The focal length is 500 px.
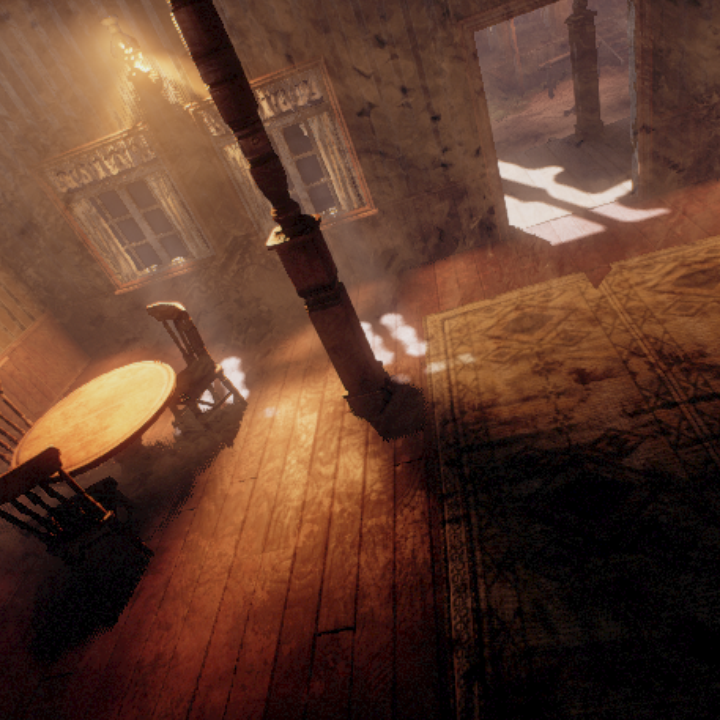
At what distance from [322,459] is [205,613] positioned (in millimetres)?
1374

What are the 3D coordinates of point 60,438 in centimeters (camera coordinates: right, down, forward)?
(-242, 65, 433)

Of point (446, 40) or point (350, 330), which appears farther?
point (446, 40)

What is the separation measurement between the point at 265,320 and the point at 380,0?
368 cm

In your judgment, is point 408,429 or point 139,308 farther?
point 139,308

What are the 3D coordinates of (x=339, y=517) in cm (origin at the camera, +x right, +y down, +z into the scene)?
(-13, 114, 363)

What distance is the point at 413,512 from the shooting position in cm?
342

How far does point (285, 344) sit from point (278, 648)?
11.7 feet

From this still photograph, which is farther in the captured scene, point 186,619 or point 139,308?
point 139,308

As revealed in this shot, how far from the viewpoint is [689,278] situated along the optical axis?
168 inches

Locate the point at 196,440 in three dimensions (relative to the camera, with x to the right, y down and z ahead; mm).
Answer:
(-1581, 796, 5077)

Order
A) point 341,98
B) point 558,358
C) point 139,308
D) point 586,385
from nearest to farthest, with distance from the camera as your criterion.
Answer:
1. point 586,385
2. point 558,358
3. point 341,98
4. point 139,308

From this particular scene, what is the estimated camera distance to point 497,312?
4917 millimetres

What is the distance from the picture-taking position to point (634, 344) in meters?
3.86

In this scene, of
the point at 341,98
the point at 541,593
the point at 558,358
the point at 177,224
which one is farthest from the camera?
the point at 177,224

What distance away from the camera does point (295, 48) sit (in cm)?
521

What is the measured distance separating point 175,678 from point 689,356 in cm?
409

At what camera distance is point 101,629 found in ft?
11.9

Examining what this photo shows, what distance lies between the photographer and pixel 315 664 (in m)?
2.85

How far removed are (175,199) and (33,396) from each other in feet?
9.94

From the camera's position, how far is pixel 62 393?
7033 mm

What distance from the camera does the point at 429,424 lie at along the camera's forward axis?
159 inches

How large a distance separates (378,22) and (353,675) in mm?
5510
